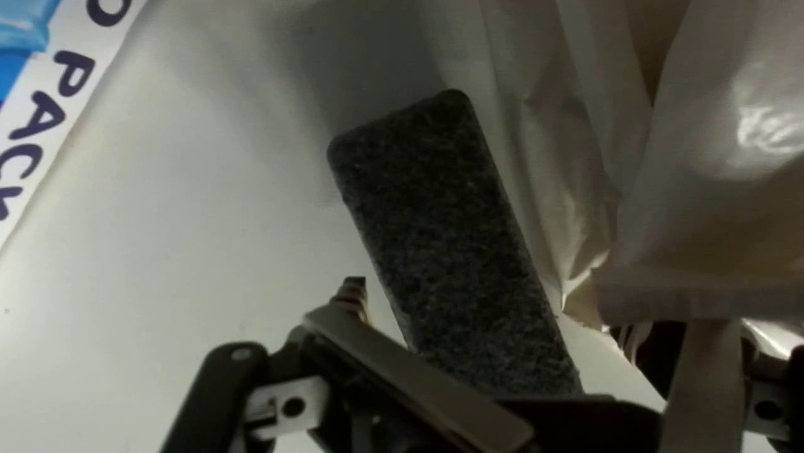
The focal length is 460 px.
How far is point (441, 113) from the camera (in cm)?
15.3
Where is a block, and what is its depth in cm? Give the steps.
Position in the image: (448, 240)
Opposite edges: (386, 292), (522, 237)
Size in pixels = √((522 − 386)² + (292 − 237)²) = 147 px
Real size ≈ 5.0 cm
Distance from the camera = focal length × real size / size in pixels = 460 × 5.0 / 147 = 15.6 cm
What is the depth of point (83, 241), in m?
0.185
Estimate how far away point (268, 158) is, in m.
0.183
